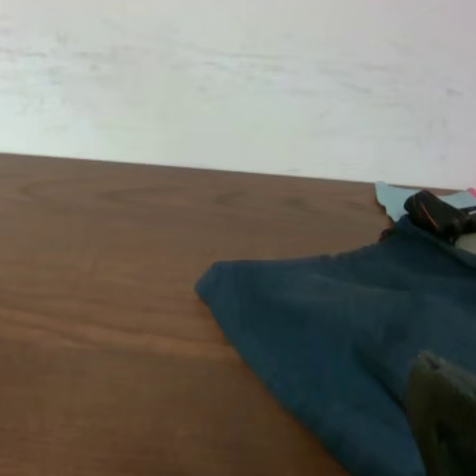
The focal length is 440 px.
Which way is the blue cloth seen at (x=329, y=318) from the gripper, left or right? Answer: Right
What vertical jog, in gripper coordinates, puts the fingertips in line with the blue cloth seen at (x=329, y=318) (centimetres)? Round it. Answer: Down by 12 centimetres
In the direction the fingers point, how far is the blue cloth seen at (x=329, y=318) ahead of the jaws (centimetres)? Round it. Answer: 20 centimetres
